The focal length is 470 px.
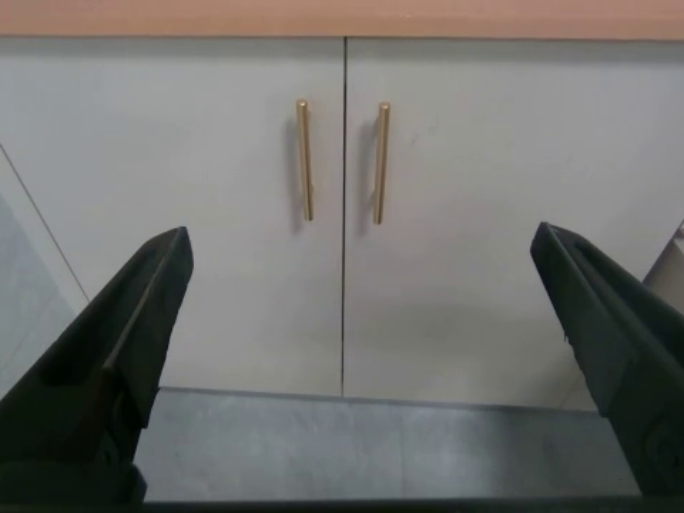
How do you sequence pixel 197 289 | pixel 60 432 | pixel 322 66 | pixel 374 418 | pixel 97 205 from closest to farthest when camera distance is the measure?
pixel 60 432
pixel 322 66
pixel 97 205
pixel 197 289
pixel 374 418

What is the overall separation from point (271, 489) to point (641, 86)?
2.689 ft

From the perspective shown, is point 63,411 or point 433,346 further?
point 433,346

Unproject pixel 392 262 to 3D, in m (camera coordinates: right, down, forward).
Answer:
(0.065, 0.008, 0.608)

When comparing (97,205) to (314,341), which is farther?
(314,341)

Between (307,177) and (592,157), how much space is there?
304 millimetres

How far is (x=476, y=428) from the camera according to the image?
906 mm

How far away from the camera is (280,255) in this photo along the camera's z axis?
0.603 meters

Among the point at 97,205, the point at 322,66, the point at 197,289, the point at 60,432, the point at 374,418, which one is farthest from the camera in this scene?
the point at 374,418

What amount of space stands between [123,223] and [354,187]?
0.979ft

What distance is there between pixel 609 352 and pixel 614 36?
40.1 cm

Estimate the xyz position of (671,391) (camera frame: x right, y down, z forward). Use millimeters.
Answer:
(54, 22, 75)

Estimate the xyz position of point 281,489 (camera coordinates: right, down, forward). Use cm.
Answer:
(-11.2, 42.8, 82.8)

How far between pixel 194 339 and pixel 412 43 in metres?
0.554

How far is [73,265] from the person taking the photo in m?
0.631

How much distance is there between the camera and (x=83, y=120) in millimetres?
476

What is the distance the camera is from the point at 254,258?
60.9 cm

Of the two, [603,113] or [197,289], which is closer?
[603,113]

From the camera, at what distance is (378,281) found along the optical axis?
63.2 centimetres

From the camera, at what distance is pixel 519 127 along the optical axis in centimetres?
46.7

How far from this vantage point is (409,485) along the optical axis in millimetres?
839

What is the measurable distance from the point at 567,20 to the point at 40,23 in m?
0.461

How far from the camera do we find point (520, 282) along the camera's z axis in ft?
2.058
